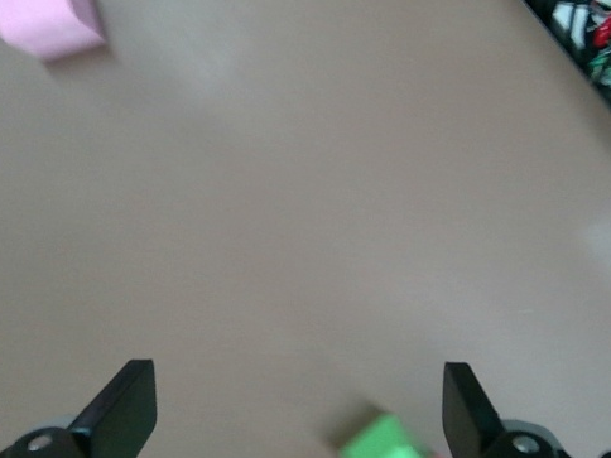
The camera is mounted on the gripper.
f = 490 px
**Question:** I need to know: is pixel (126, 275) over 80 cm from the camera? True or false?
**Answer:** false

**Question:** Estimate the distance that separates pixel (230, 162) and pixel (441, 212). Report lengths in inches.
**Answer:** about 8.4 in

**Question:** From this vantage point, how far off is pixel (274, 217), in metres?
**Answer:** about 0.478 m

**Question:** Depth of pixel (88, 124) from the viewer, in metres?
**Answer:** about 0.468 m

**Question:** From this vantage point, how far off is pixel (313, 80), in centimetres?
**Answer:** about 46.6 cm

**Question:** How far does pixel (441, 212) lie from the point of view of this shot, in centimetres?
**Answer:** about 48.0 cm

